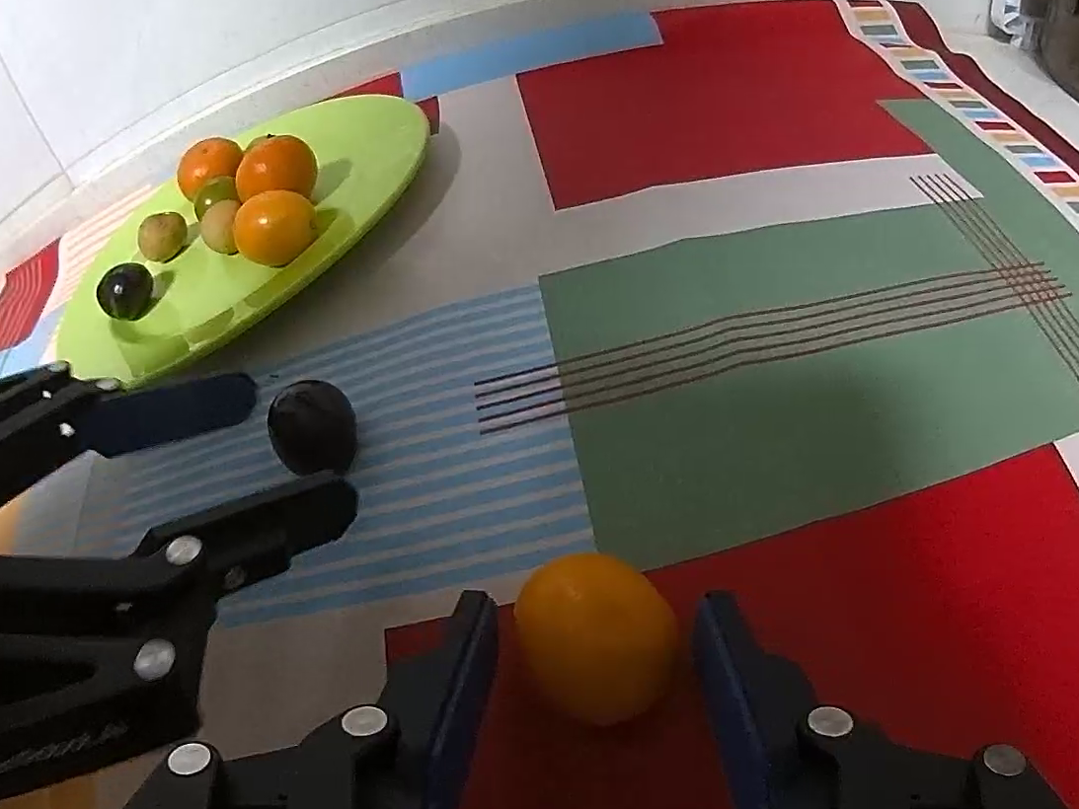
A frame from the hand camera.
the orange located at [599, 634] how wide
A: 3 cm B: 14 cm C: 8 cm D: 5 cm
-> A: 3 cm
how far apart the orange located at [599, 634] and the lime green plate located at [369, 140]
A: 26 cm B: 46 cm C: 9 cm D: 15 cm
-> A: 26 cm
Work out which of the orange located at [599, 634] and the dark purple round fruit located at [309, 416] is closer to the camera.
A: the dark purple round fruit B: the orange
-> B: the orange
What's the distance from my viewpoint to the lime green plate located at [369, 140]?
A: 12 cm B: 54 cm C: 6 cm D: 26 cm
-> D: 26 cm
